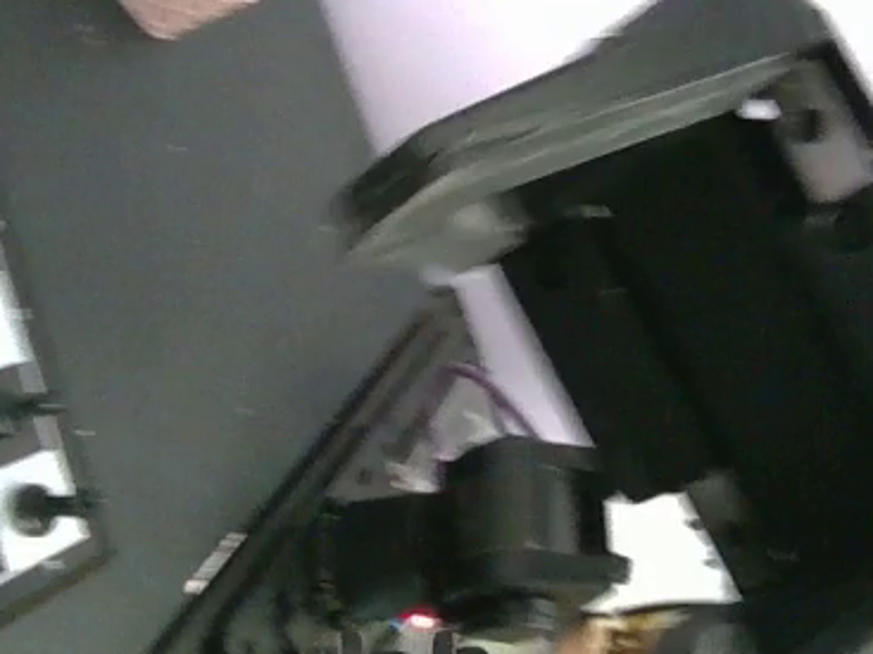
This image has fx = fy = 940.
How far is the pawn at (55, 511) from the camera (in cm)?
30.6
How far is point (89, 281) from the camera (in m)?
0.37
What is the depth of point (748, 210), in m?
0.15
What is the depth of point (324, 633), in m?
0.46
